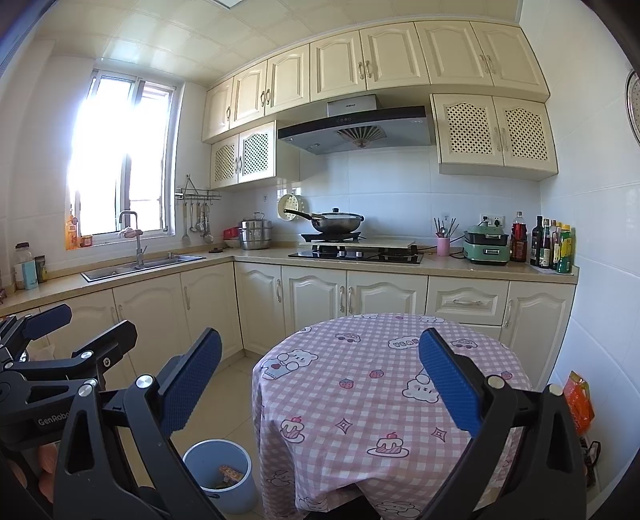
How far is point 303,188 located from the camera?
1978mm

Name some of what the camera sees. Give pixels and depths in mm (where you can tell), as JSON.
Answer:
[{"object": "table", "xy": [379, 380], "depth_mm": 425}, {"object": "wrappers", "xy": [230, 474]}, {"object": "orange packet", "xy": [577, 400]}]

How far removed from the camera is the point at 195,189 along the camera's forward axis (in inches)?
75.02

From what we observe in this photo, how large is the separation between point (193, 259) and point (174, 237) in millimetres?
529

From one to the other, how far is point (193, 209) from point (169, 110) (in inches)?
39.29

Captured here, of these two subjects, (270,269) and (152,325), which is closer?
(152,325)

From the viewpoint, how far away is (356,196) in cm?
178.1

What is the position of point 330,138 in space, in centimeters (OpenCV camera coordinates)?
(7.4, -79.9, 147.9)

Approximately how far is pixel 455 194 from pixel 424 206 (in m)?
0.241

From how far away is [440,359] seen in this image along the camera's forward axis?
3.61 inches

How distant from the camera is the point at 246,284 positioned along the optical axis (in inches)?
63.94

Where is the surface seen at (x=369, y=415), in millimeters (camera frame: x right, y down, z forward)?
(81, 246, 330)

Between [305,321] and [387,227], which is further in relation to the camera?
[387,227]

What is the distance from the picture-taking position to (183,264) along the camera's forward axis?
1.291m

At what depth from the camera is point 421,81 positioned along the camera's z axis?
1031mm

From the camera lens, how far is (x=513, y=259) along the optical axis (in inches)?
44.46

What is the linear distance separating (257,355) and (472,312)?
1455 millimetres

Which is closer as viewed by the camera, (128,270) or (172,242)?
(128,270)
